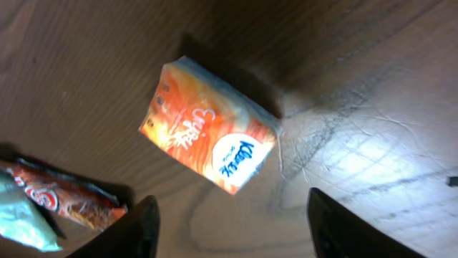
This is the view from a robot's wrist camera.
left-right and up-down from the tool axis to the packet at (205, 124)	left by 12 millimeters, up by 21 millimeters
